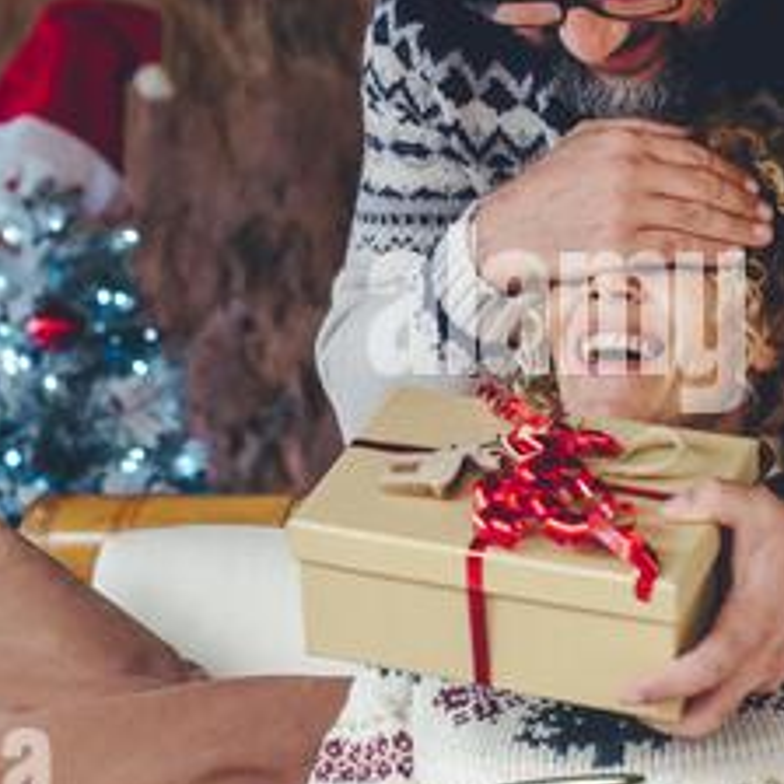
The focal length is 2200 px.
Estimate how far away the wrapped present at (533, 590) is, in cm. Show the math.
Opposite edges: (295, 507), (720, 584)
Actual size ~ 26.9 cm
Size in the image = sqrt((720 - 295)**2 + (584 - 507)**2) = 432 px
Distance = focal length * actual size / size in the image = 2200 * 26.9 / 432 = 137.0 cm
